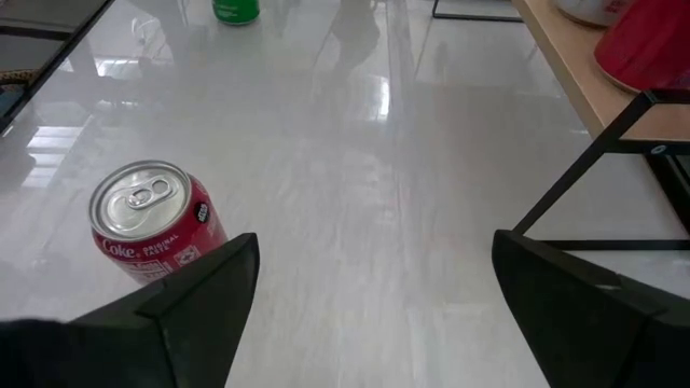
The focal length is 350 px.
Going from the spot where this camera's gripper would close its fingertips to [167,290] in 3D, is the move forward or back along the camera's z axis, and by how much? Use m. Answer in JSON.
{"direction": "back", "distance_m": 0.040}

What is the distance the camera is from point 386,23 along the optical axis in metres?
0.546

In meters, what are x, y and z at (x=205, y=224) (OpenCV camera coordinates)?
(-0.083, 0.017, 0.208)

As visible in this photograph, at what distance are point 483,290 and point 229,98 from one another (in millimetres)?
355

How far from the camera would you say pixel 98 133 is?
15.17 inches

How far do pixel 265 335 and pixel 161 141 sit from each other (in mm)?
244

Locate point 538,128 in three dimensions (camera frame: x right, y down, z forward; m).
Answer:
(0.242, -0.083, 0.433)

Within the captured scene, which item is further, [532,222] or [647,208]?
[647,208]

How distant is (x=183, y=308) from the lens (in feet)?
0.215

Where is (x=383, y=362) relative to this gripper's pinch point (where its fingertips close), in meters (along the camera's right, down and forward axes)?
(0.020, 0.113, 0.164)

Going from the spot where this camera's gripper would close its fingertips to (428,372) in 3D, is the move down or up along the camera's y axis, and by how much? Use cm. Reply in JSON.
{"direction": "down", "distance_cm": 11.9}

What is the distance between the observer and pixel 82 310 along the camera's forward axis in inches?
11.04

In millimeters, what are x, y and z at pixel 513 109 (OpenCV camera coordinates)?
(219, -111, 450)

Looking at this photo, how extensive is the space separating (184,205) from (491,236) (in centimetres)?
27.8

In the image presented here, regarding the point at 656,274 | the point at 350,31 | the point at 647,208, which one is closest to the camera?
the point at 656,274

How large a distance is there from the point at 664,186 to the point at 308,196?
0.395 metres

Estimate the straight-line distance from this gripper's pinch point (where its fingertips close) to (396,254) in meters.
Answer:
0.223

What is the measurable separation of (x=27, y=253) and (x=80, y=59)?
282 mm

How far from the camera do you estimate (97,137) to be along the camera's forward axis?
0.382m

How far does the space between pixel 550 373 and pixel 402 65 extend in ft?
1.519

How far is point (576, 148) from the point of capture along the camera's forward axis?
1.368 ft

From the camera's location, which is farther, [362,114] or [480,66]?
[480,66]

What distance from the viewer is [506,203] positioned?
0.365 m

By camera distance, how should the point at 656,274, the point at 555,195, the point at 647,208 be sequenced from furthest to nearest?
1. the point at 647,208
2. the point at 656,274
3. the point at 555,195

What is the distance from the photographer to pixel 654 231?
35.6 cm

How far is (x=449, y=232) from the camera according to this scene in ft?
1.123

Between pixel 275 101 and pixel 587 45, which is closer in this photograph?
pixel 587 45
